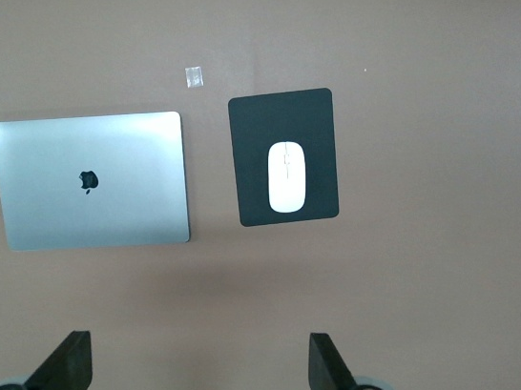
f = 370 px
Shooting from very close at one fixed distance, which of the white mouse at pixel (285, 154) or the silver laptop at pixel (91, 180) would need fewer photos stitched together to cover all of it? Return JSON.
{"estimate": "the white mouse"}
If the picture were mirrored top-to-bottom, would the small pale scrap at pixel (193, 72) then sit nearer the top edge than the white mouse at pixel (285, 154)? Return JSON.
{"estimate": "no"}
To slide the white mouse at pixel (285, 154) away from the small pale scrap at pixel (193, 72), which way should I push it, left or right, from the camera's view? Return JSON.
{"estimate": "right"}
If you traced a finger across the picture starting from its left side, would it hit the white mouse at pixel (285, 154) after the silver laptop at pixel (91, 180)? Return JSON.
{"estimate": "yes"}
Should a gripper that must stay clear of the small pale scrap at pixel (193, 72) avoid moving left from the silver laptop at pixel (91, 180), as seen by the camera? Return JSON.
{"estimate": "no"}
